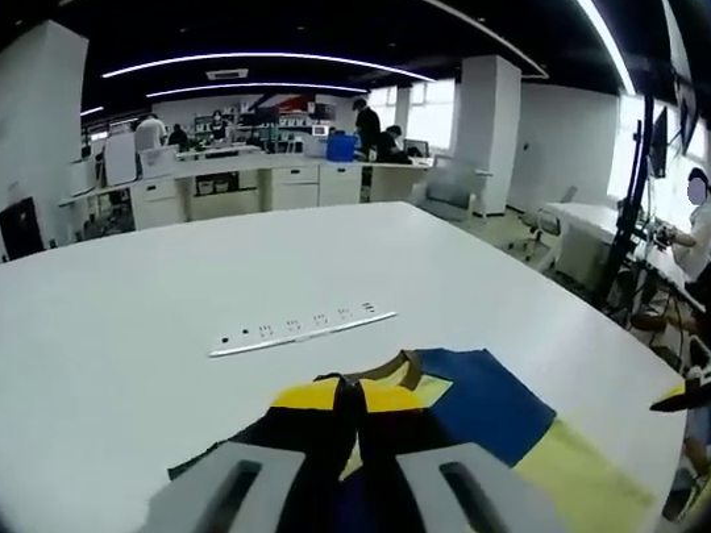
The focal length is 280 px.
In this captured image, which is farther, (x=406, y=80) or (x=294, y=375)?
(x=406, y=80)

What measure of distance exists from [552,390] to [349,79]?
6.717 m

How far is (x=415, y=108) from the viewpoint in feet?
16.878

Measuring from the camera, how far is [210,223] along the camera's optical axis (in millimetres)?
768

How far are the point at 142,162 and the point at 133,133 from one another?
254mm

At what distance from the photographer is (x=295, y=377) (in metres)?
0.316

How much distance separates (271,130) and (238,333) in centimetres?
550.0

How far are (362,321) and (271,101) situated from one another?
249.96 inches

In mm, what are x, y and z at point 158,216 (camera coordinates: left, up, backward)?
(1472, 377, -1683)

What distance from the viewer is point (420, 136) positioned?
5.149 meters

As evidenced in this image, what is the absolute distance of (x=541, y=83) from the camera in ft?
9.873

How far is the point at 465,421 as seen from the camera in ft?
0.842

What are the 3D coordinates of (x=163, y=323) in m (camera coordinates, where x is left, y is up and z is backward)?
(0.308, -0.092, -0.365)

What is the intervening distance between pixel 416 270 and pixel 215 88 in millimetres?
6399

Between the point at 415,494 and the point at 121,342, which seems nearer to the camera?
the point at 415,494

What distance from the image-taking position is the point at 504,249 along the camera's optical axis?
2.743 m

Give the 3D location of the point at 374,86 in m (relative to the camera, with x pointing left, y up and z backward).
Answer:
(-0.488, 4.269, -5.594)

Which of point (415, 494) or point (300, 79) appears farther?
point (300, 79)

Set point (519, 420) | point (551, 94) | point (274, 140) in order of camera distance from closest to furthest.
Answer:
point (519, 420)
point (551, 94)
point (274, 140)

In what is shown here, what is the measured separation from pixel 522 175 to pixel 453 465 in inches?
197.90

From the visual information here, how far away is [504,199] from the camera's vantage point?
3954 millimetres

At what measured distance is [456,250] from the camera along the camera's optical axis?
681 millimetres

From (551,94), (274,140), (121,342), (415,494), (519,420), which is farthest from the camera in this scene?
(274,140)
